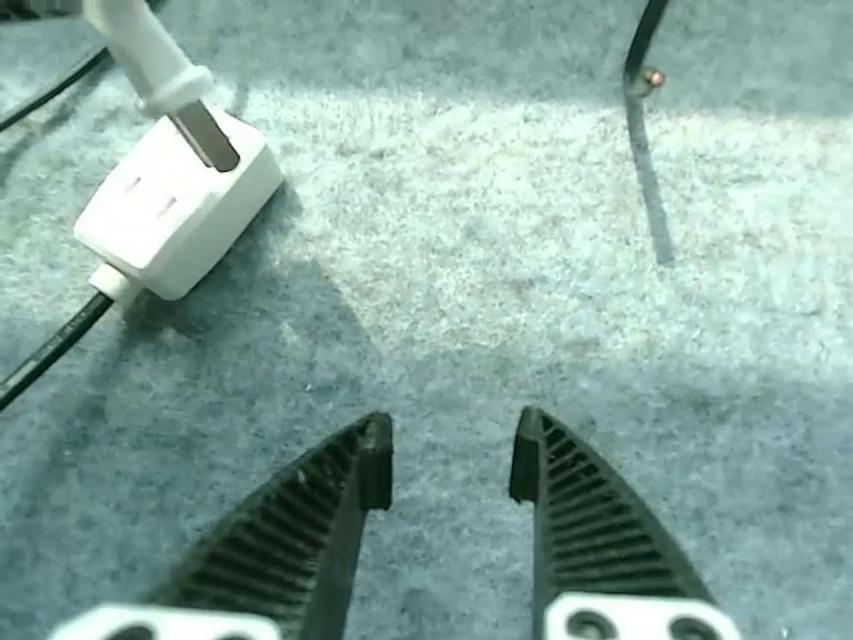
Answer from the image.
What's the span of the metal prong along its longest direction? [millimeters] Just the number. 17
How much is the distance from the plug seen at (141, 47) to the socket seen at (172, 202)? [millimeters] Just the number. 47
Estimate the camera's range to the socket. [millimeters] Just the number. 149
